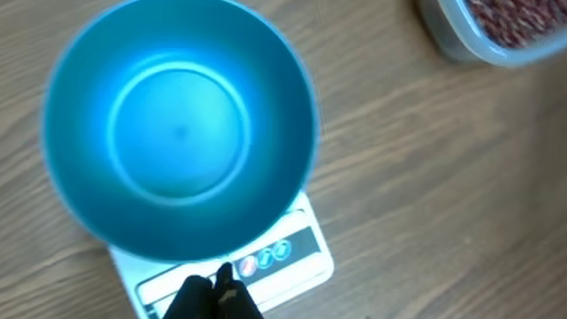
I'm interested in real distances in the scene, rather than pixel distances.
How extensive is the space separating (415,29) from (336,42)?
7.6 cm

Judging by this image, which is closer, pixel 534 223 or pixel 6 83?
pixel 6 83

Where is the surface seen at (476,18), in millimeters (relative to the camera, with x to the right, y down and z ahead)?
(155, -115, 412)

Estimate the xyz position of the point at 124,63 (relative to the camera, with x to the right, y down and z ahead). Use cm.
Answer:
(-11.2, -6.7, 32.9)

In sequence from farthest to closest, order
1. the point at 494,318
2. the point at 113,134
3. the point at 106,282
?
the point at 494,318 → the point at 106,282 → the point at 113,134

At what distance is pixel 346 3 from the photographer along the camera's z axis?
43.3cm

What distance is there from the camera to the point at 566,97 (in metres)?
0.479

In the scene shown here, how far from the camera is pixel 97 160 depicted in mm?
328

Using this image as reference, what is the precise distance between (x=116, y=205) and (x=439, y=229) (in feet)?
0.899

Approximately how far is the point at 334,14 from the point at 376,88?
0.074 metres

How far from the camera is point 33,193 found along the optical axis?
36.2cm

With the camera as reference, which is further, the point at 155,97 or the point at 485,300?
the point at 485,300

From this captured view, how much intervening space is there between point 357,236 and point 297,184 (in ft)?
0.430

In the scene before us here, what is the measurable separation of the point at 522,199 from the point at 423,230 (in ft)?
0.322

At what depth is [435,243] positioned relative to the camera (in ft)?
1.444

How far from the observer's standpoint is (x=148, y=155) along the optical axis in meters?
0.351

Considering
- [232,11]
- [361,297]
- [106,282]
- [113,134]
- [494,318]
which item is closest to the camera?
[232,11]

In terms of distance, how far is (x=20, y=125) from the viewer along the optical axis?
36.1cm

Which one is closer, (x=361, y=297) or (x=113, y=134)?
(x=113, y=134)

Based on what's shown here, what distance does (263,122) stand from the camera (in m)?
0.355

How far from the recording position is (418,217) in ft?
1.436

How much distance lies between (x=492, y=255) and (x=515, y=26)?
0.635ft

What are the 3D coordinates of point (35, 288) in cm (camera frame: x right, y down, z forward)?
(-19.0, 9.9, 35.8)
